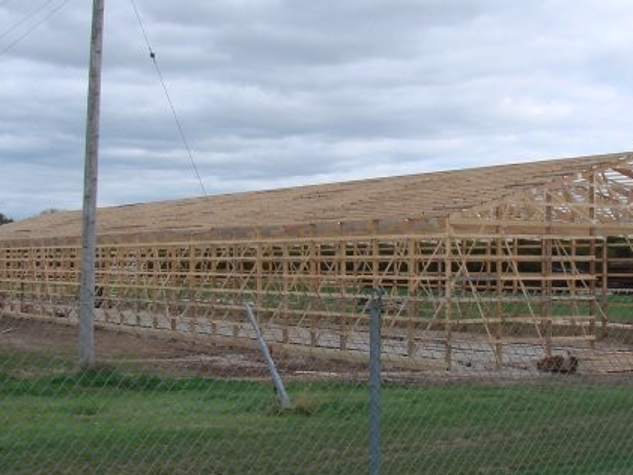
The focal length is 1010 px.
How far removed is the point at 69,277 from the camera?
3974 centimetres

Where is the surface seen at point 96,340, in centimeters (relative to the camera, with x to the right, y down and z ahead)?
(-616, 291, 2899)

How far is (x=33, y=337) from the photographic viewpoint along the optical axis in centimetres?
2855

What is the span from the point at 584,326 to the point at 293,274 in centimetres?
784

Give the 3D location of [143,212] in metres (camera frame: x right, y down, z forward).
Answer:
(-7.46, -1.07, 44.46)

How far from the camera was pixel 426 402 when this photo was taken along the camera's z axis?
13.3 metres

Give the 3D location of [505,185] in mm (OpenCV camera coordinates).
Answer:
(4272, -1169, 22501)

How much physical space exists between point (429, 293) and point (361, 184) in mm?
9348

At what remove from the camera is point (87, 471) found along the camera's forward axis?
357 inches

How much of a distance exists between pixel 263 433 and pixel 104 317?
2517 centimetres

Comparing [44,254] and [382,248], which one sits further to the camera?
[44,254]

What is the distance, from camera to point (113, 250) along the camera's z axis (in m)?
37.7

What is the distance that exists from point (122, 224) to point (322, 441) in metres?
30.4

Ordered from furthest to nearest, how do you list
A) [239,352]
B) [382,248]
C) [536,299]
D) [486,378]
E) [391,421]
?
[382,248]
[239,352]
[536,299]
[391,421]
[486,378]

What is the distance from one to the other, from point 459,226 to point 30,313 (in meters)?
25.1

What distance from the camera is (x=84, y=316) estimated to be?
19177 mm

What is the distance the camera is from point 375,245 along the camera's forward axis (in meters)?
23.2

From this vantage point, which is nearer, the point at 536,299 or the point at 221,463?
the point at 221,463

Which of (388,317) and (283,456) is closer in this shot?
(283,456)

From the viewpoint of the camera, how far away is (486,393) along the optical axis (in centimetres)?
1451

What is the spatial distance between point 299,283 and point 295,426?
15.9m

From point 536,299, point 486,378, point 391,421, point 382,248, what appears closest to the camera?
point 486,378

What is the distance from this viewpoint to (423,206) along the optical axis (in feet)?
72.3
